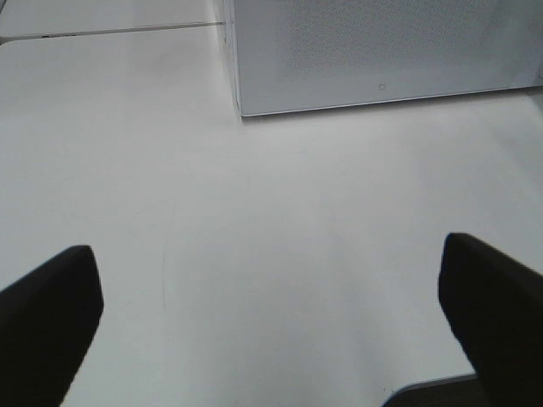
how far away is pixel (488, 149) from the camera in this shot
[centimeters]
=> It's 50.2 centimeters away.
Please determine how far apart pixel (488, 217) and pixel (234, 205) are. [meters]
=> I'd say 0.258 meters.
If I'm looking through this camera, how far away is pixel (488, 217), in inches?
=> 17.4 inches.
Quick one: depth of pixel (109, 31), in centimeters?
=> Pixel (109, 31) sits about 66.5 centimeters away.
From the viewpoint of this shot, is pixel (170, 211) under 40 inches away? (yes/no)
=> Yes
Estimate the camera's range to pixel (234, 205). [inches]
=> Around 17.9 inches.
